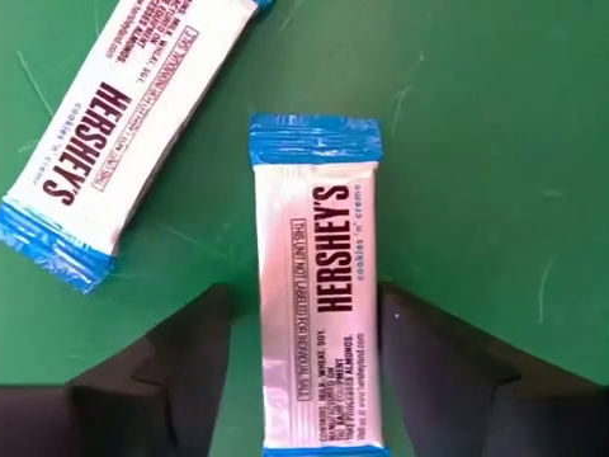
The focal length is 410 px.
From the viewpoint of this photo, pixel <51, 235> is 9 cm away.
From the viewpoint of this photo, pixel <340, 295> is 10 cm away.
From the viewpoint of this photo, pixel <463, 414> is 7 cm away.
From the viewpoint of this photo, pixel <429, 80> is 11 cm away.
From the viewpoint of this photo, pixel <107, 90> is 9 cm away.
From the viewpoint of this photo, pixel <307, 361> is 10 cm away.
